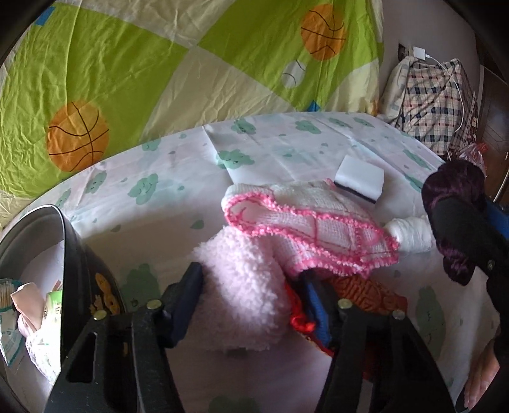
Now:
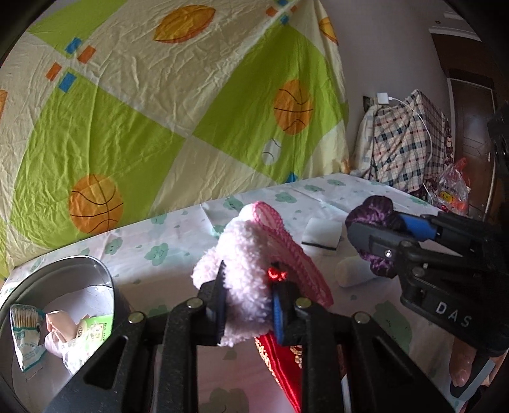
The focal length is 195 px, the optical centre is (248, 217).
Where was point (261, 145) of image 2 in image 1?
[282, 65]
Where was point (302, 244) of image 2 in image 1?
[336, 185]
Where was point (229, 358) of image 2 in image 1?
[237, 357]
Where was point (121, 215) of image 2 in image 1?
[106, 144]
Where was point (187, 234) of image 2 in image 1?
[184, 162]
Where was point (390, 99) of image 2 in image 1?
[427, 57]
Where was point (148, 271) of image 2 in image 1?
[131, 213]
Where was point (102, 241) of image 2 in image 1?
[85, 178]
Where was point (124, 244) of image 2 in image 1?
[107, 179]
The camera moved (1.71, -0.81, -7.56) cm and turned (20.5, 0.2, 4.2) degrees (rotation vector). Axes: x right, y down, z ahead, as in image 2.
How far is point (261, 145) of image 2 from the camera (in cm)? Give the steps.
Match in image 1: (282, 65)
Lens distortion: too large to triangulate
Estimated depth ≈ 47.7 cm
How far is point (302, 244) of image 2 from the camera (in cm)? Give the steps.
Match in image 1: (336, 185)
Lens distortion: too large to triangulate
Estimated depth ≈ 26.3 cm
